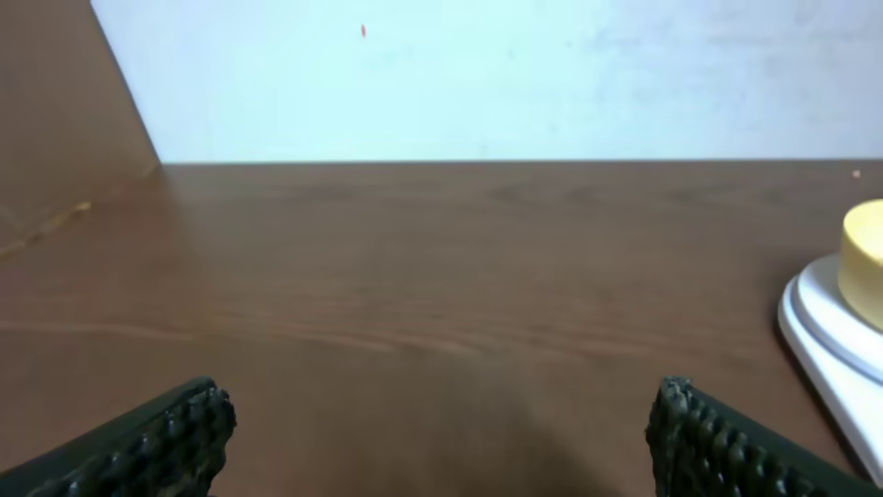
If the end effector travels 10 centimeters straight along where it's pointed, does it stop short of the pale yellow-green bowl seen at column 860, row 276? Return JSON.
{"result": true}
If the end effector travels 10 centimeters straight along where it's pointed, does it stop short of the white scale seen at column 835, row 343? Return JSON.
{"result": true}
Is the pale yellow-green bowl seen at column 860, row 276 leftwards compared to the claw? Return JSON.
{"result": false}
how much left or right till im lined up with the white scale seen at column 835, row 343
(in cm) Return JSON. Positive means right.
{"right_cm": 22.9}
